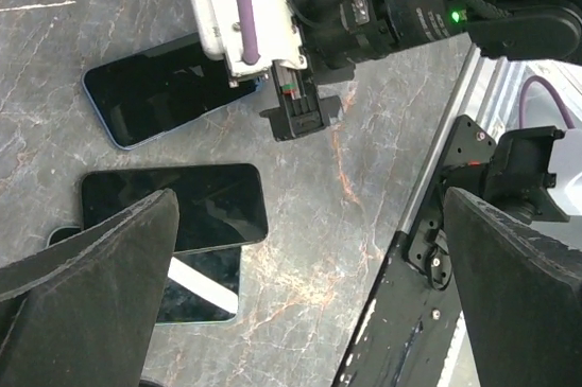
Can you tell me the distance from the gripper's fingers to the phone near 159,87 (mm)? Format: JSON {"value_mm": 276}
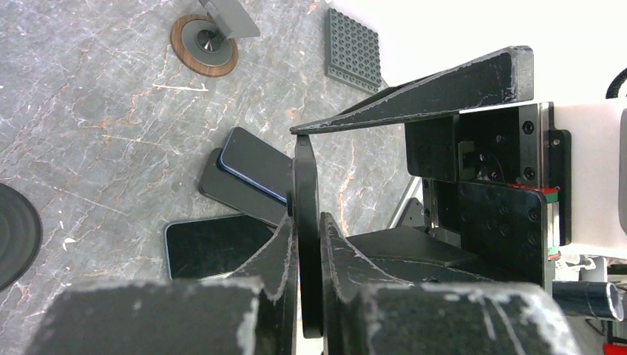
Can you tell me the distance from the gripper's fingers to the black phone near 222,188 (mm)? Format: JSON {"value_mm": 286}
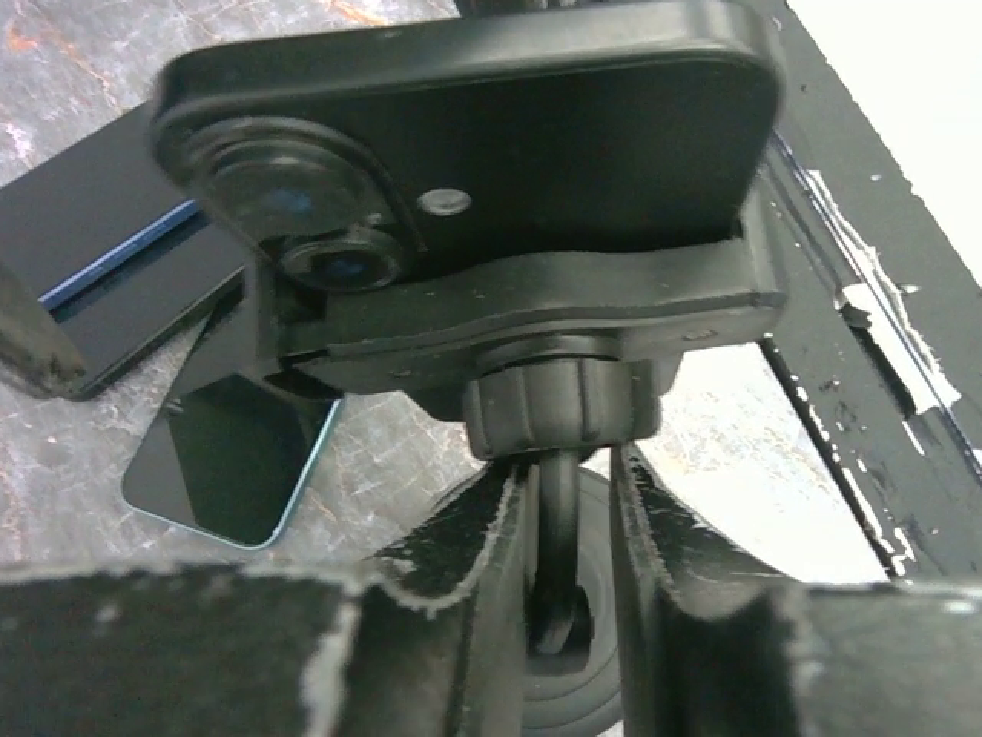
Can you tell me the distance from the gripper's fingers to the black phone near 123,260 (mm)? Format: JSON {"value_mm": 252}
